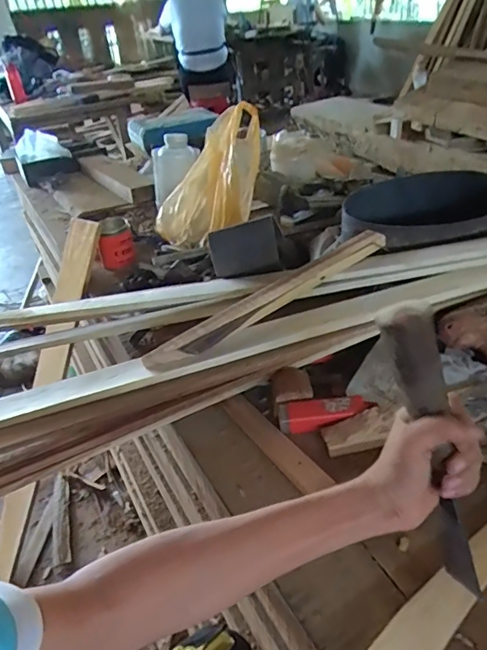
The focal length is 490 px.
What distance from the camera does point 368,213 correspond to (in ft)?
2.710

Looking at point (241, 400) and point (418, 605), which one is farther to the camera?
point (241, 400)

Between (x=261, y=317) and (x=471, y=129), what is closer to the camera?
(x=261, y=317)

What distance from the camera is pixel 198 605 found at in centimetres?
31.8

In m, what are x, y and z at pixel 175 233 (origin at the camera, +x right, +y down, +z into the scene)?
(-0.153, -0.208, 1.102)

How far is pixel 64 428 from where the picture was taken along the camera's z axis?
0.564 m

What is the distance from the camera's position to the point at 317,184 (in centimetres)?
104.9

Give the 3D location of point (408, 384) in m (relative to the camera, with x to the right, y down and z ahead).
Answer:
(0.112, 0.041, 0.331)

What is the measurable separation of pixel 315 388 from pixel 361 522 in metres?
0.319

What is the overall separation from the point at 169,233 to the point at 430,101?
0.720m

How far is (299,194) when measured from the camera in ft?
3.168

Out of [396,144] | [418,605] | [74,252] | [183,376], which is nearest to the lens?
[418,605]

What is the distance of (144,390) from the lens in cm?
58.7

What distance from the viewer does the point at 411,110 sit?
4.001 feet

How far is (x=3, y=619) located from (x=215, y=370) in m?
0.385

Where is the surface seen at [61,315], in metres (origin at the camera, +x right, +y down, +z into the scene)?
(-0.294, -0.016, 0.784)

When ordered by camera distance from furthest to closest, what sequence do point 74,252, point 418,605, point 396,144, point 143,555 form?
1. point 396,144
2. point 74,252
3. point 418,605
4. point 143,555

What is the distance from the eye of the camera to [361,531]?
347 millimetres

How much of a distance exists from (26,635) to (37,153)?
1.556 m

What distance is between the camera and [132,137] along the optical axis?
5.587ft

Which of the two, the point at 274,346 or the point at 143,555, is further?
the point at 274,346

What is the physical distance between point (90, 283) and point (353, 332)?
621mm

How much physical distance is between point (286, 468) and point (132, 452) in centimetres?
62.0
